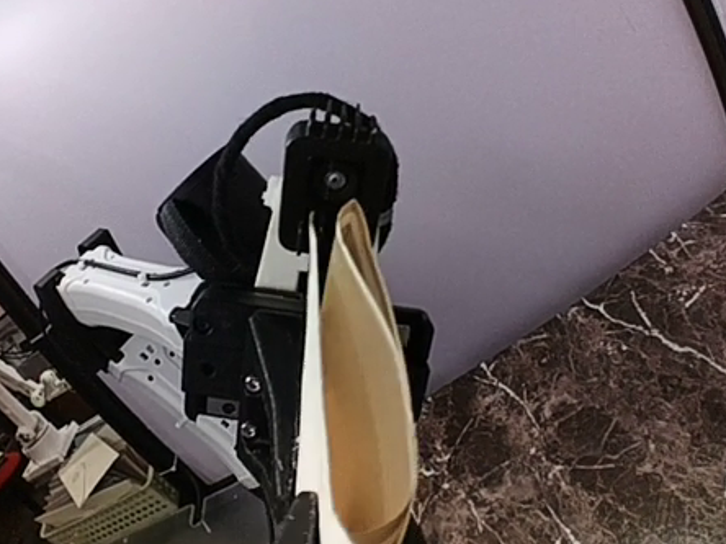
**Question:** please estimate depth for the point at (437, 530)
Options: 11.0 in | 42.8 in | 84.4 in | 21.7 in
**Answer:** 21.7 in

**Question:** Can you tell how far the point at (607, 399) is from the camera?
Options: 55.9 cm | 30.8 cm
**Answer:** 55.9 cm

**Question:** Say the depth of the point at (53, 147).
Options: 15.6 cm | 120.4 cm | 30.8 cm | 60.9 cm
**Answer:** 60.9 cm

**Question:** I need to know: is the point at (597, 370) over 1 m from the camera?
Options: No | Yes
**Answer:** No

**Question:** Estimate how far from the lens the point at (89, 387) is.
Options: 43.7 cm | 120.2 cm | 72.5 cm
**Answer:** 72.5 cm

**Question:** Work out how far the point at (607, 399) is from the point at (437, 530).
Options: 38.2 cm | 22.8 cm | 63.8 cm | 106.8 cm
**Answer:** 22.8 cm

